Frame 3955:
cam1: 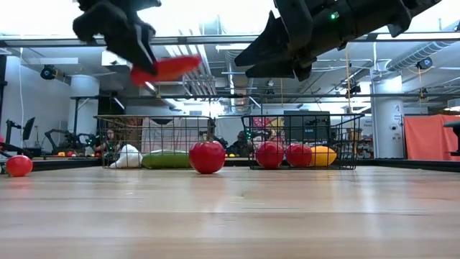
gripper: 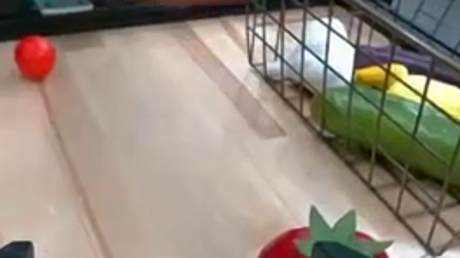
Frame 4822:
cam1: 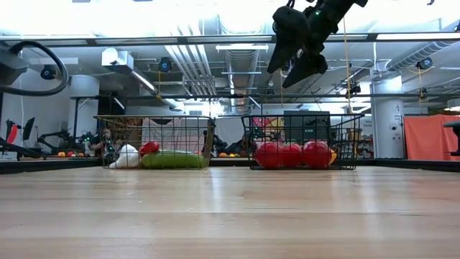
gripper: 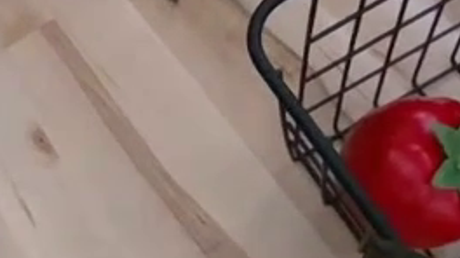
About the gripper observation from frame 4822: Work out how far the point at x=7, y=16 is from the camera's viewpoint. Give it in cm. 34.5
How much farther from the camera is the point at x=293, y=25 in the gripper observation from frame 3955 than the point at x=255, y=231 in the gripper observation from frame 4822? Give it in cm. 30.8
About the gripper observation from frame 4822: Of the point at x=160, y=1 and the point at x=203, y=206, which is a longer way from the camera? point at x=160, y=1
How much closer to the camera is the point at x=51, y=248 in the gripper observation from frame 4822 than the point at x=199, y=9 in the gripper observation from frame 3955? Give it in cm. 29.7
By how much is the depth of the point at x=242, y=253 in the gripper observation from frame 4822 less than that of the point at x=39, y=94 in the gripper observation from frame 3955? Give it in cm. 14.7
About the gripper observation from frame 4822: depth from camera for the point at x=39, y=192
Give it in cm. 30.0
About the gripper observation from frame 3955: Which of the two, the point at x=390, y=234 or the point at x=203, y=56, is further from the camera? point at x=203, y=56
